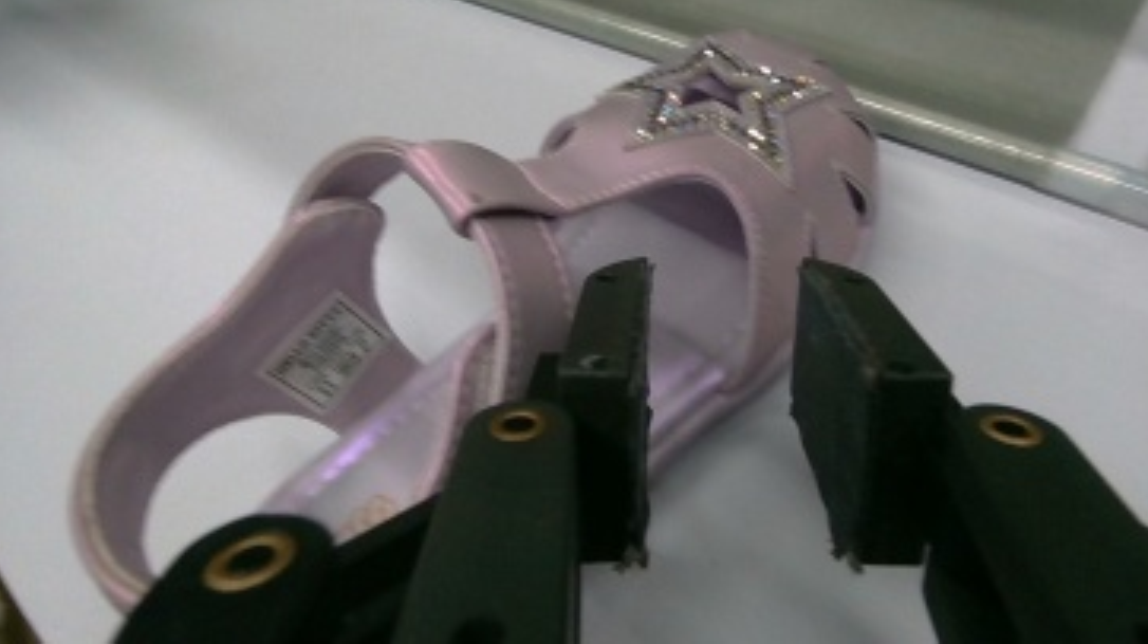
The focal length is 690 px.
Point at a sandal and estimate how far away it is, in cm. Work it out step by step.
Pixel: (708, 169)
Edges: (99, 426), (869, 198)
Span in pixels = sqrt((869 - 99)^2 + (426 - 198)^2) = 803 px
Real span: about 14.3 cm
Distance = focal length * real span / span in pixels = 690 * 14.3 / 803 = 12.3 cm
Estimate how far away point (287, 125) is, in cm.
23.3
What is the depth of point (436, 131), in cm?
22.0
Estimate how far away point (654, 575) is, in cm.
13.0
